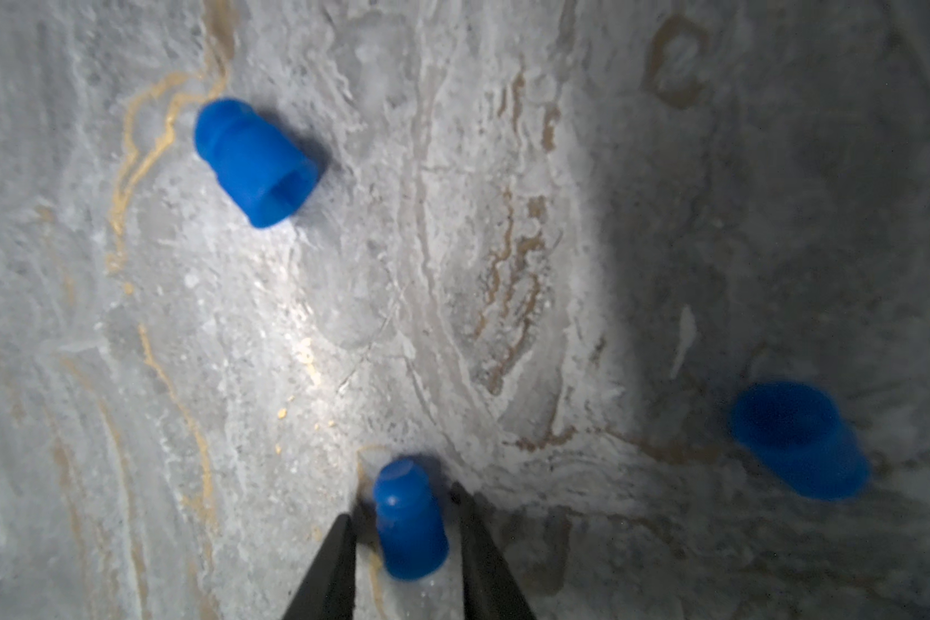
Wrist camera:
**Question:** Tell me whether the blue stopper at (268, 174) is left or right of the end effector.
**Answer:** left

